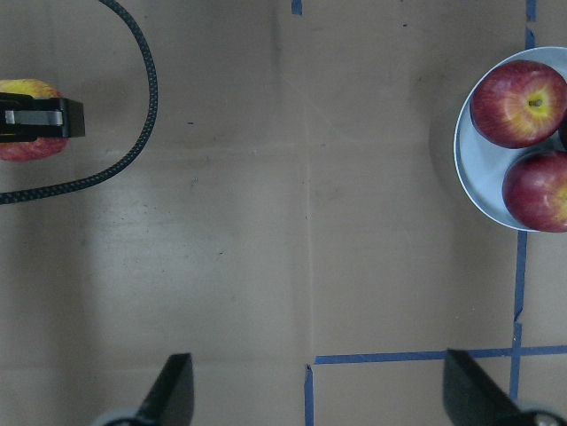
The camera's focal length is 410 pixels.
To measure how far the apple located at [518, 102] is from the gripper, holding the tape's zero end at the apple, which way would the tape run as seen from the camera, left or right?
left

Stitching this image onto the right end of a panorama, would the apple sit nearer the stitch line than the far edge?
no

